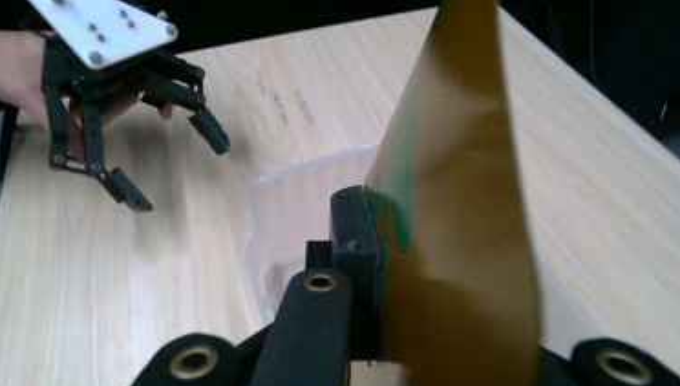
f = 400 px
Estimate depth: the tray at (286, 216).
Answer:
Estimated at 26.9cm.
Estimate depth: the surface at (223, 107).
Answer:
Estimated at 41.0cm.
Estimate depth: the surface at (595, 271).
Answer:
Estimated at 31.1cm.
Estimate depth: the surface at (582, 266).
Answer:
Estimated at 31.4cm.
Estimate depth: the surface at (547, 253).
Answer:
Estimated at 31.9cm.
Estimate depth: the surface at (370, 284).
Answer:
Estimated at 8.3cm.
